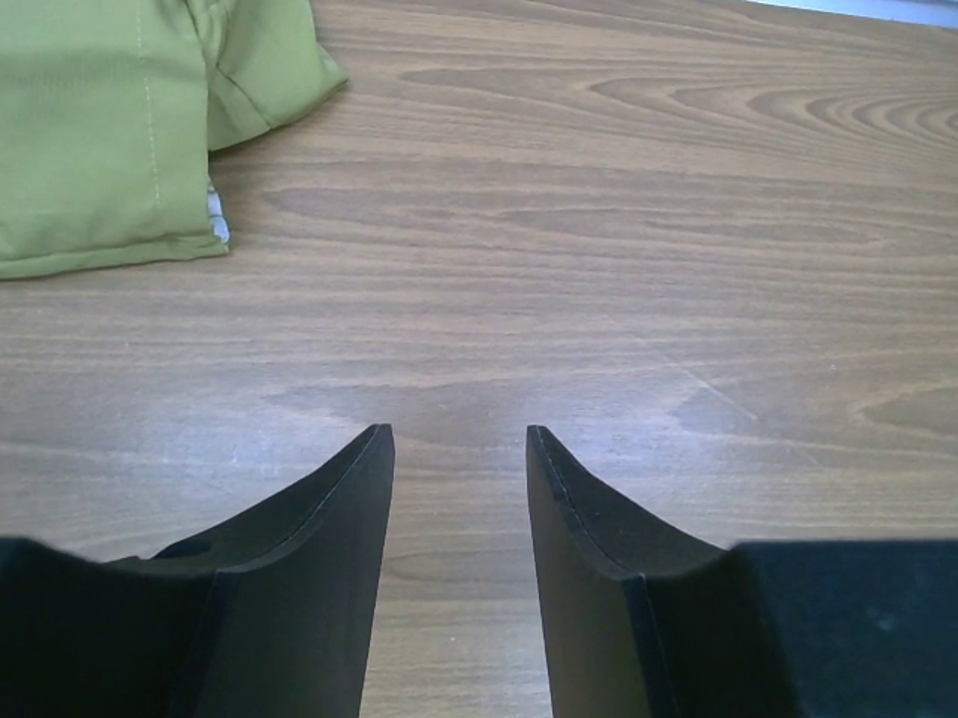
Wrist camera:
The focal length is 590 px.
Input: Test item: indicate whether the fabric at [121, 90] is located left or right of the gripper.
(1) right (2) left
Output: (2)
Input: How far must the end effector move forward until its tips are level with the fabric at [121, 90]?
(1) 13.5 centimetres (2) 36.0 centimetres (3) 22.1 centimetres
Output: (1)
